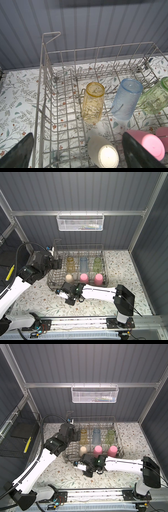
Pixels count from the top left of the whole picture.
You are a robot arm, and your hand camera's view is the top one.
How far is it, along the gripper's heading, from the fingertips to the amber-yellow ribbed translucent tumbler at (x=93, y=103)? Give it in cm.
18.0 centimetres

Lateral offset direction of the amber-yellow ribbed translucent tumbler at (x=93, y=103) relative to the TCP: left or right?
right

